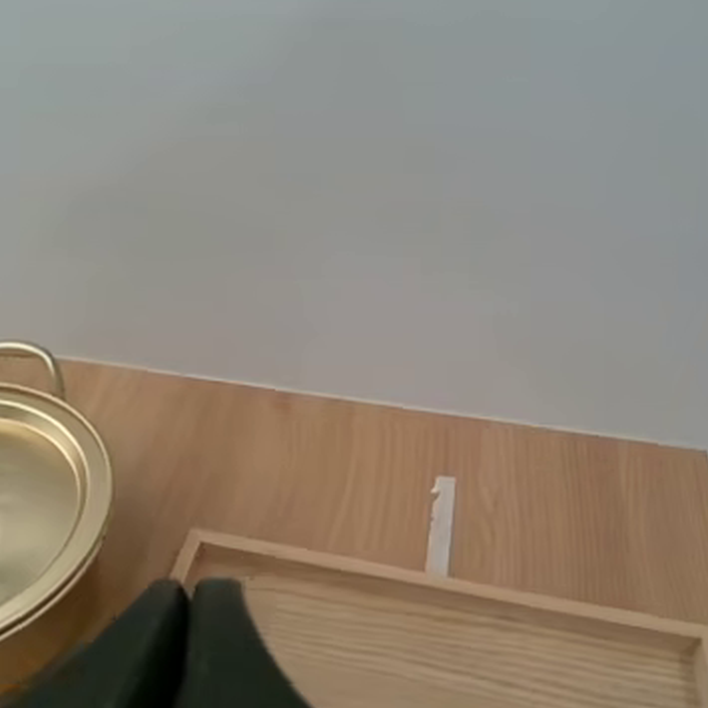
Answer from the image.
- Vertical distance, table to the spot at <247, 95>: 20 cm.
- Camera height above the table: 34 cm.
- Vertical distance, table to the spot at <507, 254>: 12 cm.
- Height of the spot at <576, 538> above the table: 0 cm.
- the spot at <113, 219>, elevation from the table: 12 cm.
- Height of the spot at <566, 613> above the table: 2 cm.
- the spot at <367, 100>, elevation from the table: 20 cm.
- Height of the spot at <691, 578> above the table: 0 cm.
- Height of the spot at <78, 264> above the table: 8 cm.
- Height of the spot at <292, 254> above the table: 10 cm.
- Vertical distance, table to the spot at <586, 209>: 15 cm.
